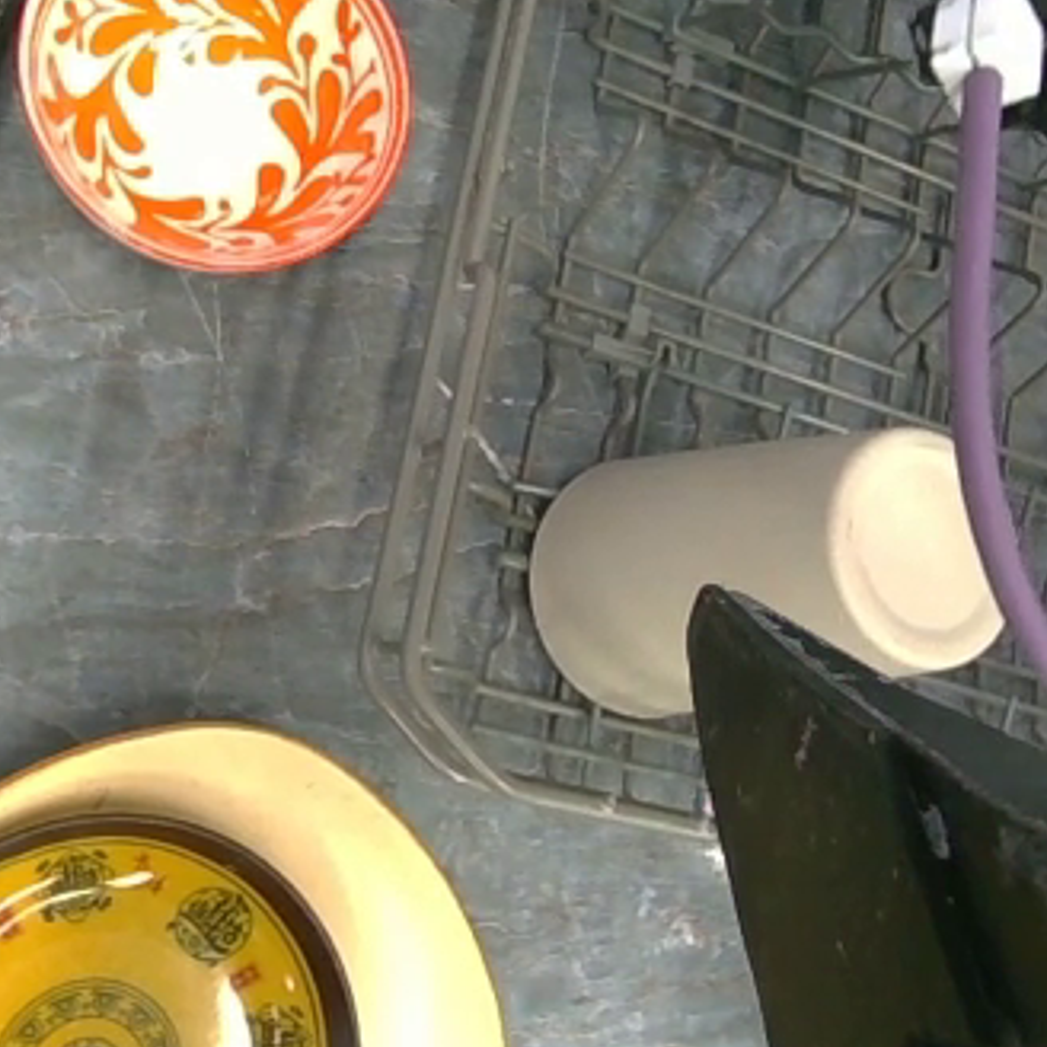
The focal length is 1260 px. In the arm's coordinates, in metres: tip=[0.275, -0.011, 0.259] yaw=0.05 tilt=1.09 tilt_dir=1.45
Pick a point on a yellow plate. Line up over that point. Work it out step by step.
Yellow plate: pixel (129, 1035)
Spot straight below the gripper: (98, 669)
Error right in the image ≈ 0.011 m
Error up in the image ≈ -0.105 m
Image right, in the arm's axes = (cos(yaw), sin(yaw)) = (cos(0.05), sin(0.05)) = (0.999, 0.050)
Image up, in the arm's axes = (-sin(yaw), cos(yaw)) = (-0.050, 0.999)
Move = error right * image right + error up * image up = 0.011 * (0.999, 0.050) + (-0.105) * (-0.050, 0.999) = (0.016, -0.104) m
Target = tip + move = (0.275, -0.011) + (0.016, -0.104) = (0.291, -0.115) m
Distance to move = sqrt(0.016^2 + (-0.104)^2) = 0.105 m
Lined up already (within 0.02 m)? 0.105 >= 0.02, so no
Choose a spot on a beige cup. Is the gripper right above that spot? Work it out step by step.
Beige cup: pixel (837, 528)
Spot straight below the gripper: (98, 669)
Error right in the image ≈ 0.161 m
Error up in the image ≈ 0.030 m
Image right, in the arm's axes = (cos(yaw), sin(yaw)) = (cos(0.05), sin(0.05)) = (0.999, 0.050)
Image up, in the arm's axes = (-sin(yaw), cos(yaw)) = (-0.050, 0.999)
Move = error right * image right + error up * image up = 0.161 * (0.999, 0.050) + 0.030 * (-0.050, 0.999) = (0.159, 0.038) m
Target = tip + move = (0.275, -0.011) + (0.159, 0.038) = (0.434, 0.027) m
Distance to move = sqrt(0.159^2 + 0.038^2) = 0.163 m
Lined up (within 0.02 m)? 0.163 >= 0.02, so no
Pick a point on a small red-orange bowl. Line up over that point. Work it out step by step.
Small red-orange bowl: pixel (215, 65)
Spot straight below the gripper: (98, 669)
Error right in the image ≈ 0.029 m
Error up in the image ≈ 0.191 m
Image right, in the arm's axes = (cos(yaw), sin(yaw)) = (cos(0.05), sin(0.05)) = (0.999, 0.050)
Image up, in the arm's axes = (-sin(yaw), cos(yaw)) = (-0.050, 0.999)
Move = error right * image right + error up * image up = 0.029 * (0.999, 0.050) + 0.191 * (-0.050, 0.999) = (0.019, 0.192) m
Target = tip + move = (0.275, -0.011) + (0.019, 0.192) = (0.294, 0.181) m
Distance to move = sqrt(0.019^2 + 0.192^2) = 0.193 m
Lined up already (within 0.02 m)? 0.193 >= 0.02, so no
